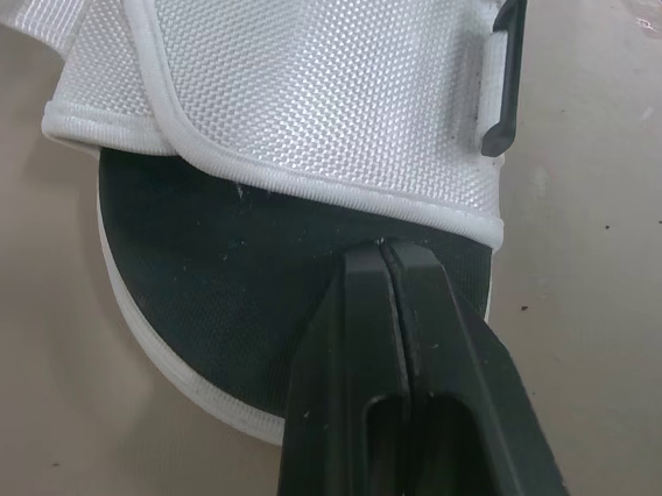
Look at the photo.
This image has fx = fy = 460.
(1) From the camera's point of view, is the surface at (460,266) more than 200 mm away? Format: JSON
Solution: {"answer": false}
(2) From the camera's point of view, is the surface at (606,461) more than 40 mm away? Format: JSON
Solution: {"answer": true}
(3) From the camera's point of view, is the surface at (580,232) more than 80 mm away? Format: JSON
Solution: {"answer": true}
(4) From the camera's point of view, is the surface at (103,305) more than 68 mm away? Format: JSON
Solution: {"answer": true}
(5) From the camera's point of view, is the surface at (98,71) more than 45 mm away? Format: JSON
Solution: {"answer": true}
